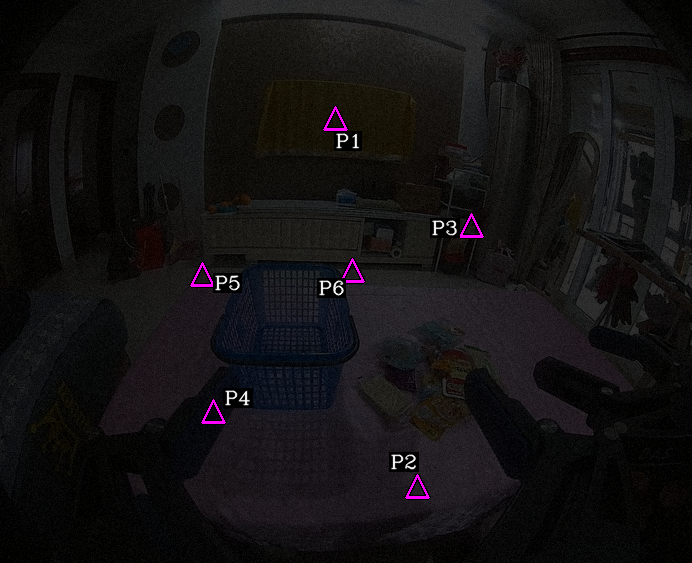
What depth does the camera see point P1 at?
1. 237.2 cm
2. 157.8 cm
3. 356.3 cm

2. 157.8 cm

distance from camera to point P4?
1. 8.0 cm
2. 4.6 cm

1. 8.0 cm

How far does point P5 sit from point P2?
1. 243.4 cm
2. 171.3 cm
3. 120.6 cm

2. 171.3 cm

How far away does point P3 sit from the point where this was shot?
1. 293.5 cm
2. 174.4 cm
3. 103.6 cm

2. 174.4 cm

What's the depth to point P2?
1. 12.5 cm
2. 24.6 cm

2. 24.6 cm

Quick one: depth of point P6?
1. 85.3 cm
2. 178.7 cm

2. 178.7 cm

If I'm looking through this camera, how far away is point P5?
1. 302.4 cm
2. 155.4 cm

2. 155.4 cm

